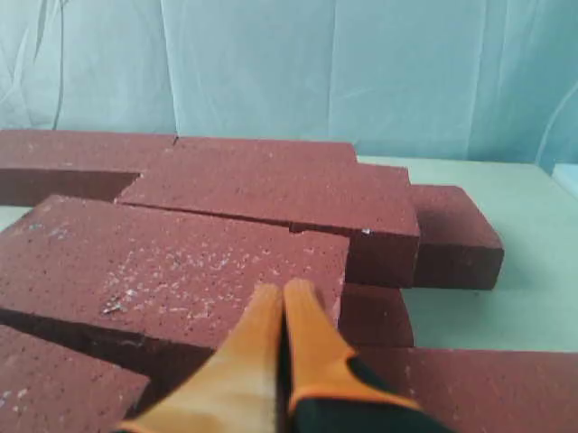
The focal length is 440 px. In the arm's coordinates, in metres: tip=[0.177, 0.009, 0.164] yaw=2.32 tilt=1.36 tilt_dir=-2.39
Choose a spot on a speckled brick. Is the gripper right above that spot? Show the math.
Speckled brick: pixel (172, 265)
Spot straight below the gripper: below the picture
Error right in the picture: about -0.070 m
Error up in the picture: about 0.132 m
Picture right, in the arm's axes = (cos(yaw), sin(yaw)) = (cos(2.32), sin(2.32)) = (-0.681, 0.732)
Picture up, in the arm's axes = (-sin(yaw), cos(yaw)) = (-0.732, -0.681)
Move = error right * picture right + error up * picture up = -0.070 * (-0.681, 0.732) + 0.132 * (-0.732, -0.681) = (-0.049, -0.141) m
New position = tip + move = (0.177, 0.009) + (-0.049, -0.141) = (0.128, -0.132) m
Length of the move = sqrt((-0.049)^2 + (-0.141)^2) = 0.149 m
Lined up (within 0.02 m)? 0.149 >= 0.02, so no
